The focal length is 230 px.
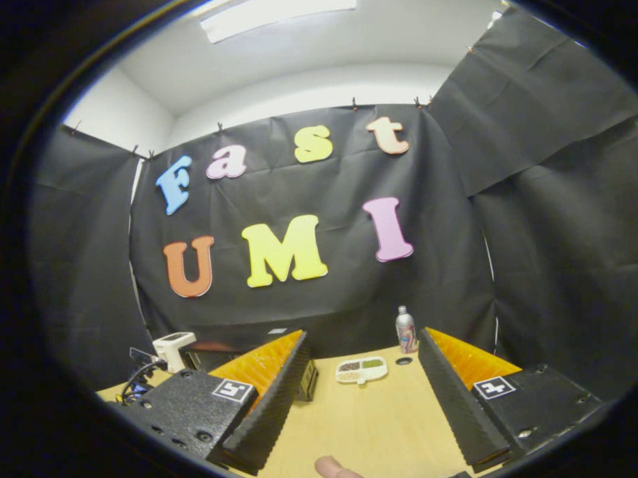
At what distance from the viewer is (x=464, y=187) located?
0.88 m

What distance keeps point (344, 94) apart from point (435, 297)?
149.4cm

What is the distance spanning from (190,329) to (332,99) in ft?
5.53

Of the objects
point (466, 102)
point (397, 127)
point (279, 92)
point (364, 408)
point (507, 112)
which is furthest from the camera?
point (279, 92)

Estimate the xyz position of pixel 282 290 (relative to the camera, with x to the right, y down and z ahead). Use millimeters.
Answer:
(-160, 243, 908)

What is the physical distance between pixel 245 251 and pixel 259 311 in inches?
11.69

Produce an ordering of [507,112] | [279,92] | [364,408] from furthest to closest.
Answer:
[279,92] → [507,112] → [364,408]

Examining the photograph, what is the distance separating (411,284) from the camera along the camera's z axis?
870 mm

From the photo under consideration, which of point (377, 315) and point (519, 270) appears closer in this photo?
point (519, 270)

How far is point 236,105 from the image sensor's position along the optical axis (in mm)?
1288

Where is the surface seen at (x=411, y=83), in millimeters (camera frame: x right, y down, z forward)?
(647, -1433, 1244)

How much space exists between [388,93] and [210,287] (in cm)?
167.0

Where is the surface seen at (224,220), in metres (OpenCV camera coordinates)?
(-0.453, -0.100, 0.997)

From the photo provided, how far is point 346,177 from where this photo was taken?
38.76 inches

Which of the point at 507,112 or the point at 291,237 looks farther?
the point at 291,237

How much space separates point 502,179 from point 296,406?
1.09 metres

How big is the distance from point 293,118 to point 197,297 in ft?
3.83

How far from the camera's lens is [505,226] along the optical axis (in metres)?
0.63

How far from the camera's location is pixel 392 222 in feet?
3.01

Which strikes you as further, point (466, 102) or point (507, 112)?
point (466, 102)

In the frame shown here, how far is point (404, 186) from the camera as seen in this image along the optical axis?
929mm

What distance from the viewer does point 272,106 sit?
1.22 metres

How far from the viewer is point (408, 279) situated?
34.47 inches
